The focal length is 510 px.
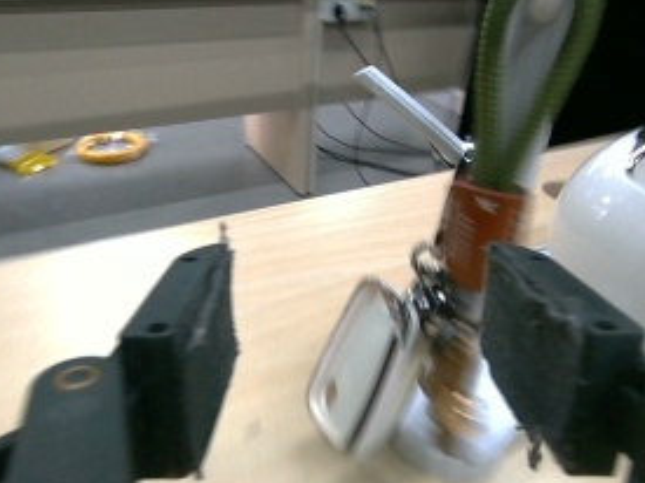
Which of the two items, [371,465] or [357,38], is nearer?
[371,465]

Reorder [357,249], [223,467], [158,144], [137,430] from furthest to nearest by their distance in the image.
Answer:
[158,144] → [357,249] → [223,467] → [137,430]

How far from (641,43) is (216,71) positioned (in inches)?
42.94

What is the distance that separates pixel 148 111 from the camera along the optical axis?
1.462m

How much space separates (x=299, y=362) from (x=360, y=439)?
8.5 centimetres

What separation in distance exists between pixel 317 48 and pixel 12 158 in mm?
1310

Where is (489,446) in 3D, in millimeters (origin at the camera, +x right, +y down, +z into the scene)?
(73, 90, 223)

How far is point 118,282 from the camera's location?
0.333 metres

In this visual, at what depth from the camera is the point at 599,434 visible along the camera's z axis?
7.3cm

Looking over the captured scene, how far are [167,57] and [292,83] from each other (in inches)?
15.48

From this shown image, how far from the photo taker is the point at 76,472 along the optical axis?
0.159 ft

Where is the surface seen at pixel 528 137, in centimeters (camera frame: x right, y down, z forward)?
(6.0, -3.0, 14.8)

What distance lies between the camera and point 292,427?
0.795 ft

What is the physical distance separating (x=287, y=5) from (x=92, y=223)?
0.911 m

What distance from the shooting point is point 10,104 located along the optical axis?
129.0 cm

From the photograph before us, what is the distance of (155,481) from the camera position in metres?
0.215

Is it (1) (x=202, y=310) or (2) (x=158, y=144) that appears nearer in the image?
(1) (x=202, y=310)

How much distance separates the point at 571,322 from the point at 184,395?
55 millimetres

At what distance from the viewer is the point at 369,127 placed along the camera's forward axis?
2063 mm

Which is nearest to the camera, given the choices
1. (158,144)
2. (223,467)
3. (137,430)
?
(137,430)

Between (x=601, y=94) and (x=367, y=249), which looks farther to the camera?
(x=601, y=94)

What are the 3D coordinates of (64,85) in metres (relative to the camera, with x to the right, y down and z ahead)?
(-0.681, -0.412, 1.324)

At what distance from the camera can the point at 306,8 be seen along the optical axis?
1.498 metres
